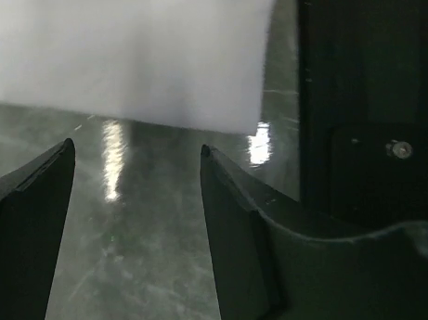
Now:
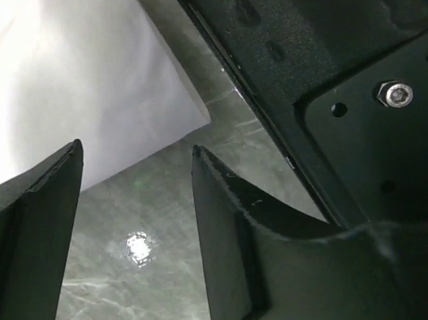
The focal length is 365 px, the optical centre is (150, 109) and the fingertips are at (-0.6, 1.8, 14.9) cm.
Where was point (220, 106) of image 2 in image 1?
[279, 97]
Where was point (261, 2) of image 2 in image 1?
[346, 49]
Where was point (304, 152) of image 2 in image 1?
[316, 162]
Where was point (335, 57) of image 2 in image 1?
[369, 111]
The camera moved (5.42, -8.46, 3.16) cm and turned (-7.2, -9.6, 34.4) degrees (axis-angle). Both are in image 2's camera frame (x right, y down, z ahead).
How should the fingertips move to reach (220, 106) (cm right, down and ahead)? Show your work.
Match in image 1: (279, 97)
Lens distortion: small
With the camera's turn undone = (279, 97) rotated by (7.2, 9.6, -34.4) degrees = (306, -47)
Parallax in y = -47 − 106 = -153 px
Pixels from centre = -47 − 109 = -156 px
Depth = (focal length × move down − pixels from centre × move ahead) / parallax = (365 × (-8.46) − (-156) × 3.16) / (-153) = (-3087.9 − (-492.96)) / (-153) = -2594.94 / (-153) = 17.0 cm
Right of the camera = (x − centre x) × depth / focal length = (220 − 150) × 17.0 / 365 = 3.3 cm
Down from the camera = (y − centre y) × depth / focal length = (106 − 109) × 17.0 / 365 = -0.1 cm
Offset = (right, down, depth) − fingertips = (3.3, -0.1, 17.0) − (-0.6, 1.8, 14.9) = (3.9, -1.9, 2.1) cm
Would closing now pinch that exact spot? no
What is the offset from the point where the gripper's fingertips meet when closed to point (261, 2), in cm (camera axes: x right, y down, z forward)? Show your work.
Match in image 1: (346, 49)
Lens distortion: small
With the camera's turn undone = (346, 49) rotated by (7.2, 9.6, -34.4) degrees = (345, -143)
Parallax in y = -143 − 2 = -145 px
Pixels from centre = -143 − 109 = -252 px
Depth = (focal length × move down − pixels from centre × move ahead) / parallax = (365 × (-8.46) − (-252) × 3.16) / (-145) = (-3087.9 − (-796.32)) / (-145) = -2291.58 / (-145) = 15.8 cm
Right of the camera = (x − centre x) × depth / focal length = (261 − 150) × 15.8 / 365 = 4.8 cm
Down from the camera = (y − centre y) × depth / focal length = (2 − 109) × 15.8 / 365 = -4.6 cm
Offset = (right, down, depth) − fingertips = (4.8, -4.6, 15.8) − (-0.6, 1.8, 14.9) = (5.4, -6.4, 0.9) cm
Would closing now pinch that exact spot? no
